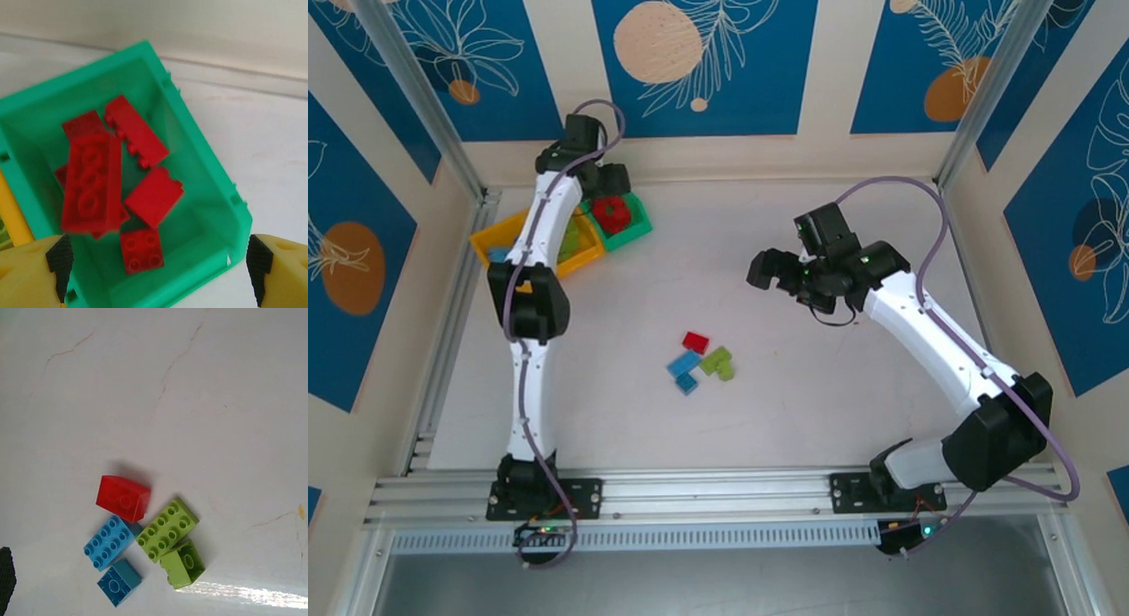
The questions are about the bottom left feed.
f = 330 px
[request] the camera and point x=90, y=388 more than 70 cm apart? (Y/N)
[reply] N
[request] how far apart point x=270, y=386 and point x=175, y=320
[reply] Around 10.9 cm, point to point.
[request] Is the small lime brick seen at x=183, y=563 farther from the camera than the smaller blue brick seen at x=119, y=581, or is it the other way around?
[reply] It would be the smaller blue brick.
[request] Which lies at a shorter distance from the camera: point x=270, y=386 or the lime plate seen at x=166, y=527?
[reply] Pretty sure it's point x=270, y=386.
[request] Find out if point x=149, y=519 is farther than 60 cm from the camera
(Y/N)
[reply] N
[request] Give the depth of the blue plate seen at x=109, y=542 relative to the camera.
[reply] Maybe 33.6 cm.
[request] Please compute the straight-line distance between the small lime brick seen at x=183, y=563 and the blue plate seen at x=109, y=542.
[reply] Best guess: 8.4 cm.
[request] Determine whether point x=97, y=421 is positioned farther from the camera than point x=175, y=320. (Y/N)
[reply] Y
